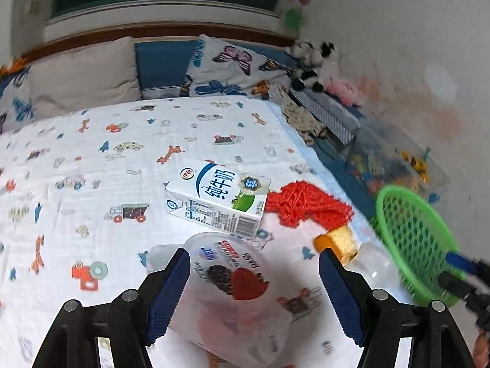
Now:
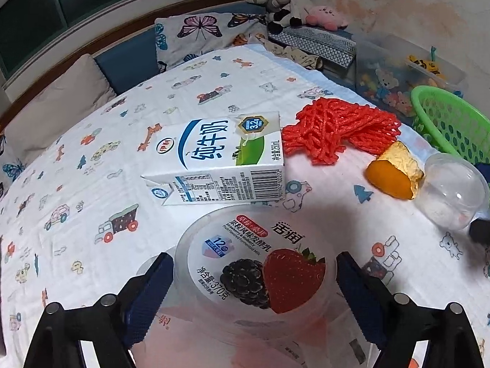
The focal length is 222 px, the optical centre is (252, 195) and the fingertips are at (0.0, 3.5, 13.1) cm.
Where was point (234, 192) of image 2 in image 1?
[223, 224]
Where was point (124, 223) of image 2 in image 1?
[134, 214]
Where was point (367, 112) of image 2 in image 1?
[330, 201]
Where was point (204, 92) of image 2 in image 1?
[220, 134]
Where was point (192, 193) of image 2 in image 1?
[194, 214]
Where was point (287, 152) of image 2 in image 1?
[266, 209]
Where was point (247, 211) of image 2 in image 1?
[228, 239]
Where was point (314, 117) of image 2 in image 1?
[292, 193]
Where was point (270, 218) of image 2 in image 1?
[242, 249]
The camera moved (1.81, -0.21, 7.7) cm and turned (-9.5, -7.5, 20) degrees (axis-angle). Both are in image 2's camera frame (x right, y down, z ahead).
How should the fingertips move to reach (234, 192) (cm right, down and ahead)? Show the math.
Match in image 1: (223, 224)
Lens distortion: small
Without the rotation = (223, 224) rotated by (9.5, 7.5, -20) degrees = (257, 191)
Disparity in x = 257 - 234 = 23 px
Pixels from centre = 257 - 252 = 5 px
Depth = (focal length * move right - pixels from centre * move ahead) / disparity = (222 * 1.81 - 5 * 7.7) / 23 = (401.82 - 38.5) / 23 = 363.32 / 23 = 15.8 cm
Right of the camera = (x - centre x) * depth / focal length = (234 - 252) * 15.8 / 222 = -1.3 cm
Down from the camera = (y - centre y) * depth / focal length = (192 - 195) * 15.8 / 222 = -0.2 cm
Offset = (right, down, depth) - fingertips = (-1.3, -0.2, 15.8) - (0.0, 3.5, 13.1) = (-1.3, -3.7, 2.7) cm
Between the fingers? no
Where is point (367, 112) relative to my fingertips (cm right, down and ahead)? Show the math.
Match in image 1: (330, 201)
Lens distortion: too large to triangulate
Depth by eye ~ 16.0 cm
Right of the camera ~ 9.8 cm
Down from the camera ~ -7.0 cm
Offset = (right, down, depth) - fingertips = (9.8, -7.0, 16.0) - (0.0, 3.5, 13.1) = (9.8, -10.5, 2.9) cm
Between the fingers? no
